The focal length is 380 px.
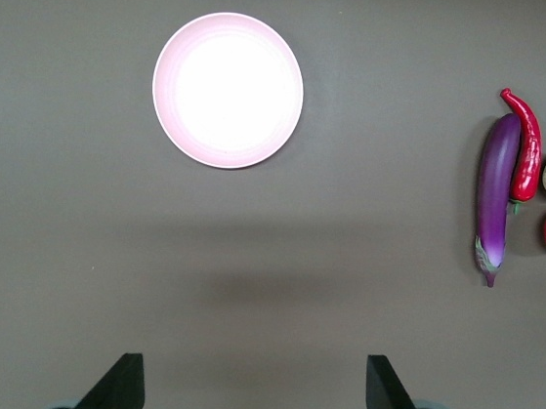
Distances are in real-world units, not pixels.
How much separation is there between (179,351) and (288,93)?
416 mm

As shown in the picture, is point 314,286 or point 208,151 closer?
point 208,151

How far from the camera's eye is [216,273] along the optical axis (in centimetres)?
56.1

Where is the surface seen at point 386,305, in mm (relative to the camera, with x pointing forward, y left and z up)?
(569, -173, -154)

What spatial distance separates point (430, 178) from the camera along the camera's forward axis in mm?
546

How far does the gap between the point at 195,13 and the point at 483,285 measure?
1.882ft

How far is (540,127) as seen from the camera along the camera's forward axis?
0.539m

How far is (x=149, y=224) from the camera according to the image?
1.806ft

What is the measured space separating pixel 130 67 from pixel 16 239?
0.981 ft

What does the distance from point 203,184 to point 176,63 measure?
163mm

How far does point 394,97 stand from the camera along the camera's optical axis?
0.531 m

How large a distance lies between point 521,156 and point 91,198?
61.6 centimetres

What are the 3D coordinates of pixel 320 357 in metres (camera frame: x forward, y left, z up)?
(0.579, -0.075, -0.239)

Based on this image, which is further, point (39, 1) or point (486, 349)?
point (486, 349)

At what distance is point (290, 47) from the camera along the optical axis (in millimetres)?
520

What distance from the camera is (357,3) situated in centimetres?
51.4

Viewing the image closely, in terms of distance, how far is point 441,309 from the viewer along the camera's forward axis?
571mm

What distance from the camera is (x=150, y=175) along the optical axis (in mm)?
541

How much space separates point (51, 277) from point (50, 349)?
116 millimetres

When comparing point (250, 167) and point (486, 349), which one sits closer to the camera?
point (250, 167)

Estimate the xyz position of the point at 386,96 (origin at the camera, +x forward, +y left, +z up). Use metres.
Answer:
(0.530, -0.158, 0.151)
